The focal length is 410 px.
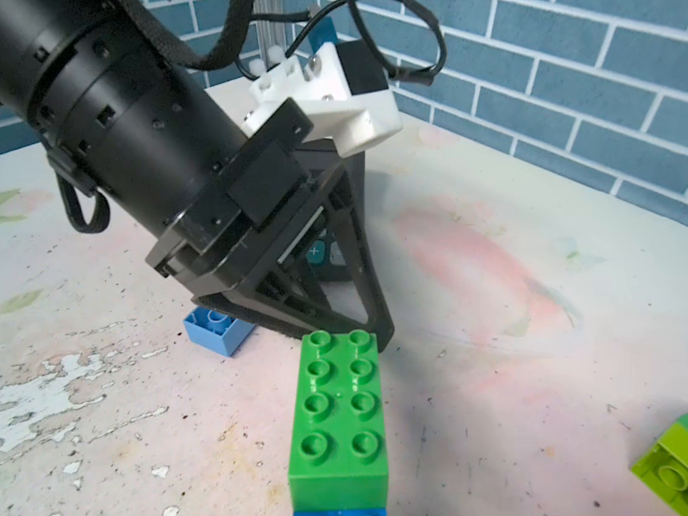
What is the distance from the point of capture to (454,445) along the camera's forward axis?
9.17 inches

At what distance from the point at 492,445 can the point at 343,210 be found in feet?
0.528

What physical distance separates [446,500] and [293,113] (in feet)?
0.630

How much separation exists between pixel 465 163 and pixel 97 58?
0.401 metres

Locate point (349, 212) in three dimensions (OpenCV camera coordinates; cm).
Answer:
(0.3, -1.7, 17.5)

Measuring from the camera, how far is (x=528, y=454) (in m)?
0.228

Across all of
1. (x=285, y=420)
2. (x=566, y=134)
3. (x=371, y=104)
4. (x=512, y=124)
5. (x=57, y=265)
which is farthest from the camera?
(x=512, y=124)

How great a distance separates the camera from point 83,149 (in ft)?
0.522

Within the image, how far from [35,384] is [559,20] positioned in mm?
544

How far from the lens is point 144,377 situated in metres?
0.269

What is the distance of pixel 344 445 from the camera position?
0.405ft

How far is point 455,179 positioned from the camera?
457 millimetres

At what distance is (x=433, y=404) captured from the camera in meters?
0.254

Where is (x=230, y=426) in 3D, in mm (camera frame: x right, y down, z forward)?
(-68, 95, 243)

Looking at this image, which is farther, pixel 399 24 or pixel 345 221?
pixel 399 24

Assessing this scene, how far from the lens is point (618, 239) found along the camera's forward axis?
378mm

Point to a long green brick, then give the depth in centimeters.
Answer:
(338, 421), 13.0 centimeters

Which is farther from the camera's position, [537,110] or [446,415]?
[537,110]
